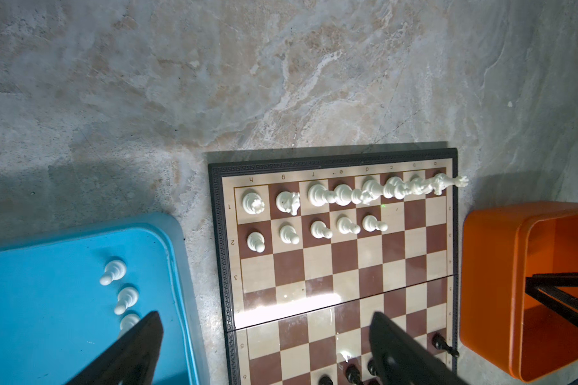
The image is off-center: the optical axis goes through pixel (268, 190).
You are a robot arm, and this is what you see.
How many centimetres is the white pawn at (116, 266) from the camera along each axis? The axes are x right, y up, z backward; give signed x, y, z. (-12.5, -5.4, -18.2)
